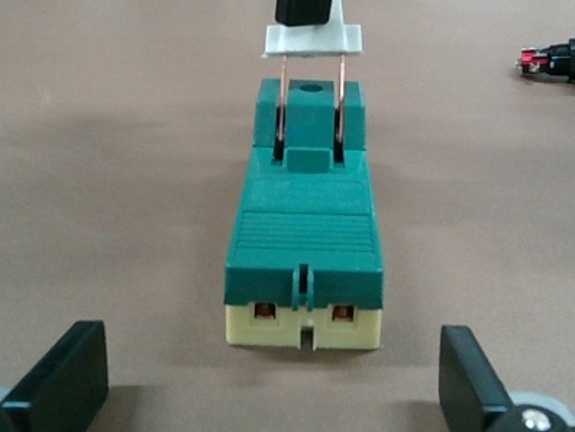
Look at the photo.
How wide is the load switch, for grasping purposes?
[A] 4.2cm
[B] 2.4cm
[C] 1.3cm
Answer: [A]
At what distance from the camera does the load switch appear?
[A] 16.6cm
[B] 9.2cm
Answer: [A]
